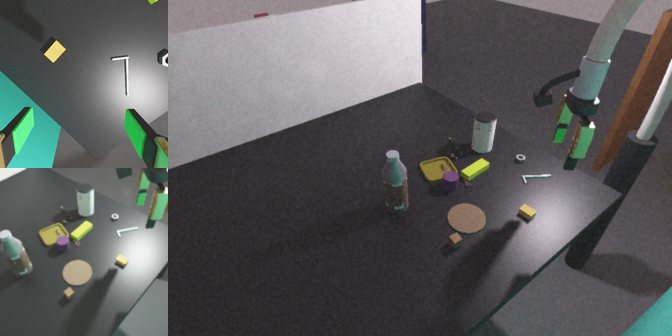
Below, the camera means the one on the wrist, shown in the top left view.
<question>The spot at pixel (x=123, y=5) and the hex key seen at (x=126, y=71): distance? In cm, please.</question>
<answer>Best guess: 12.4 centimeters.</answer>
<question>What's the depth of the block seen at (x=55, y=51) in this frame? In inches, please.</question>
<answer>I'd say 10.6 inches.</answer>
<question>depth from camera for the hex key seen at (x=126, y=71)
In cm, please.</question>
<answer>Somewhere near 29.5 centimeters.</answer>
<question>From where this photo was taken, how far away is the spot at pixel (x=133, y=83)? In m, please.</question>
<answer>Looks like 0.309 meters.</answer>
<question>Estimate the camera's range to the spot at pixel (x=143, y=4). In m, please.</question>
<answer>It's about 0.265 meters away.</answer>
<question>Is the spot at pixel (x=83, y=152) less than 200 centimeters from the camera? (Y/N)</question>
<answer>Y</answer>
